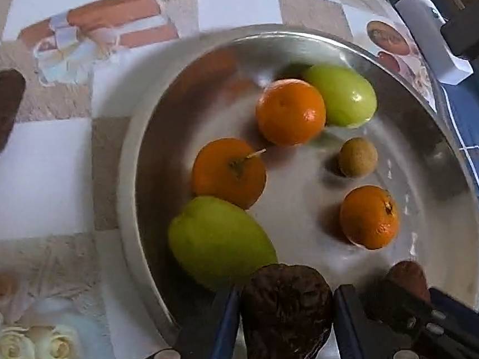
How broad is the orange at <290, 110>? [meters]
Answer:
roughly 0.038 meters
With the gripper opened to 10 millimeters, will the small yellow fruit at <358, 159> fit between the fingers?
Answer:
nope
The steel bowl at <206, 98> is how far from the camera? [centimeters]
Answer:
roughly 17.7 centimeters
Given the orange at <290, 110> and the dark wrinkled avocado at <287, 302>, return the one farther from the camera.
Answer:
the orange
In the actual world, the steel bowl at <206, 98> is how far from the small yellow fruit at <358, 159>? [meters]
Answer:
roughly 0.094 meters
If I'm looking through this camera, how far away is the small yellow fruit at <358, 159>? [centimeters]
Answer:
roughly 19.9 centimeters
